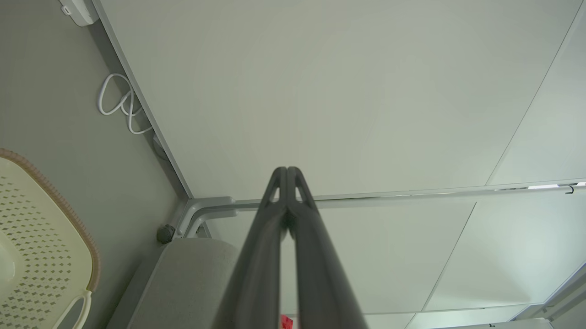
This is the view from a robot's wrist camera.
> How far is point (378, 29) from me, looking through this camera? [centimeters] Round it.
It's roughly 56 centimetres from the lens.
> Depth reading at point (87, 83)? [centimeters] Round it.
57 centimetres, roughly.
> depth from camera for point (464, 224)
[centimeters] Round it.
98 centimetres from the camera.
